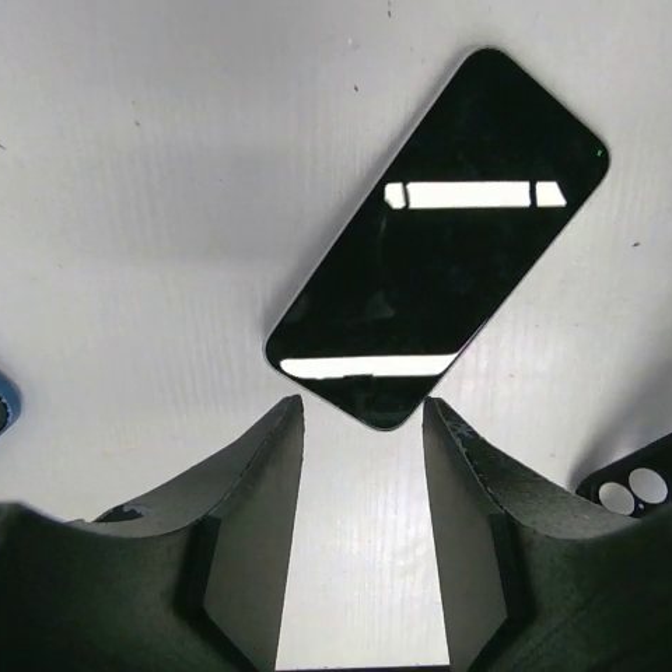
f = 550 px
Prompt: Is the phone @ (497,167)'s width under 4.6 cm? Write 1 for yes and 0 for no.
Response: 0

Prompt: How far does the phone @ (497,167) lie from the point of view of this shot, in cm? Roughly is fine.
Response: 20 cm

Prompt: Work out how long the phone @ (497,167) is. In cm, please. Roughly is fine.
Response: 14 cm

